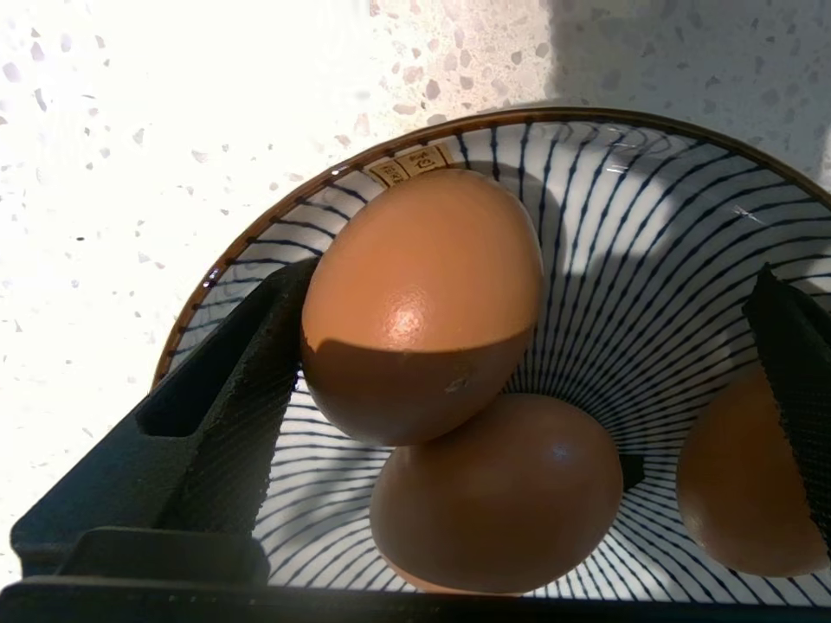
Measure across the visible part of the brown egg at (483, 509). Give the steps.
True size ≈ 5.7 cm
Opposite edges: (387, 559), (613, 443)
Size in the image = √((613 − 387)² + (559 − 443)²) = 254 px
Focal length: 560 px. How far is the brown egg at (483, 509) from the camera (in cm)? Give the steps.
Distance = focal length × true size ÷ size in the image = 560 × 5.7 ÷ 254 = 12.6 cm
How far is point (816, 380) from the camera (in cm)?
9.5
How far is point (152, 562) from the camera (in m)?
0.06
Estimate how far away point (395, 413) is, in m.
0.10
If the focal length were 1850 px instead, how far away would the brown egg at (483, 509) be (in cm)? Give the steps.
Distance = focal length × true size ÷ size in the image = 1850 × 5.7 ÷ 254 = 41.5 cm
